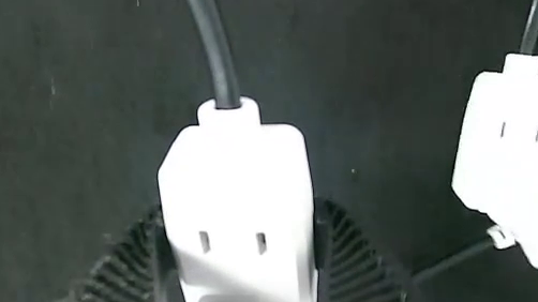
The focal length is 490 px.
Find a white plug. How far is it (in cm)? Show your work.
Pixel: (516, 114)
Edges: (508, 235), (512, 53)
Size in the image = sqrt((512 - 508)^2 + (235 - 53)^2) = 182 px
True size ≈ 6.8 cm
Depth = focal length * true size / size in the image = 490 * 6.8 / 182 = 18.3 cm
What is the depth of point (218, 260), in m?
0.11
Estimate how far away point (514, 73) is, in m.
0.17
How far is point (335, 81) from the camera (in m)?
0.19
